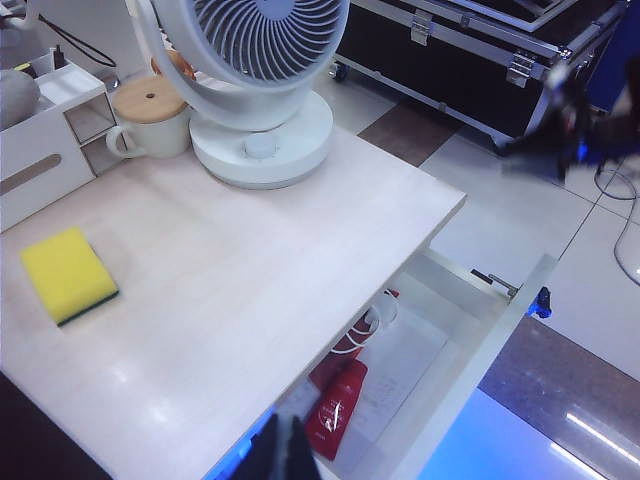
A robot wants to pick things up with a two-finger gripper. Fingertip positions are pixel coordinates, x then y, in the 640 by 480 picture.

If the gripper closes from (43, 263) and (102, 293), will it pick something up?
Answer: No

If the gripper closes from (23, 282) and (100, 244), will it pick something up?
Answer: Yes

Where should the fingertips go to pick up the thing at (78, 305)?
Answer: [[31, 298], [110, 258]]

